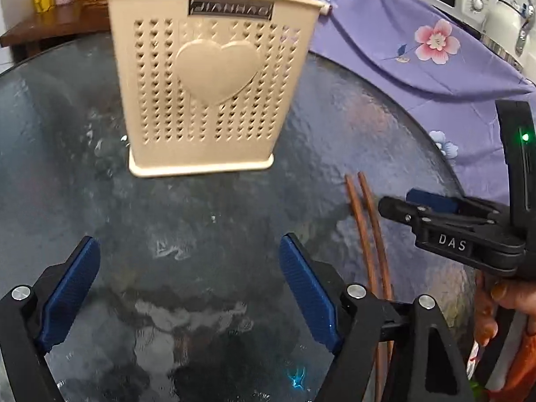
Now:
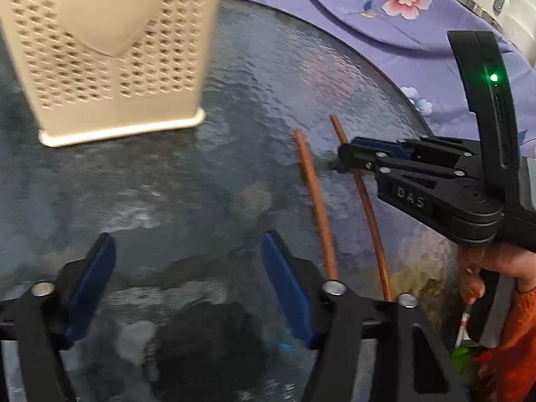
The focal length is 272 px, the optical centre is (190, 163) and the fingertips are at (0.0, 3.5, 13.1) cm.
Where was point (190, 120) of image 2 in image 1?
[263, 163]
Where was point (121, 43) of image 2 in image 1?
[222, 95]
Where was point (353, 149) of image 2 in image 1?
[395, 202]
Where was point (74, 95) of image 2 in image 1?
[172, 133]
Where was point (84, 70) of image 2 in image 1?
[186, 114]
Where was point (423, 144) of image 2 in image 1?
[463, 200]
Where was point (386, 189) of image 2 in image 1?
[428, 238]
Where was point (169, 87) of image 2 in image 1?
[253, 135]
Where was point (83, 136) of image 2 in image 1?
[170, 170]
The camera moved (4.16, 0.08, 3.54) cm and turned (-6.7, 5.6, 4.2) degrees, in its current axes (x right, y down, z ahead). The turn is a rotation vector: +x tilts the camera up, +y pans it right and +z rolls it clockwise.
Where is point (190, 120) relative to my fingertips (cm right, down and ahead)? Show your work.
In image 1: (263, 163)
Lens distortion: small
With the camera's turn undone = (263, 163) rotated by (6.7, -5.6, -4.2) degrees = (234, 127)
Shift in x = 234 − 190 = 44 px
Pixels from centre = 234 − 190 = 44 px
Depth = (focal length × move right − pixels from centre × move ahead) / shift = (272 × 4.16 − 44 × 3.54) / 44 = (1131.52 − 155.76) / 44 = 975.76 / 44 = 22.2 cm
Right of the camera = (x − centre x) × depth / focal length = (190 − 190) × 22.2 / 272 = 0.0 cm
Down from the camera = (y − centre y) × depth / focal length = (120 − 163) × 22.2 / 272 = -3.5 cm
Offset = (right, down, depth) − fingertips = (0.0, -3.5, 22.2) − (0.0, 3.5, 13.1) = (0.0, -7.0, 9.1) cm
Would closing now pinch that exact spot? no
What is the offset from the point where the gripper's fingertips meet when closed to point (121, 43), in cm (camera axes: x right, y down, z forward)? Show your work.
In image 1: (222, 95)
Lens distortion: too large to triangulate
Depth ≈ 14.7 cm
Right of the camera ≈ -4.1 cm
Down from the camera ≈ -7.2 cm
Offset = (right, down, depth) − fingertips = (-4.1, -7.2, 14.7) − (0.0, 3.5, 13.1) = (-4.1, -10.7, 1.6) cm
Would closing now pinch that exact spot? no
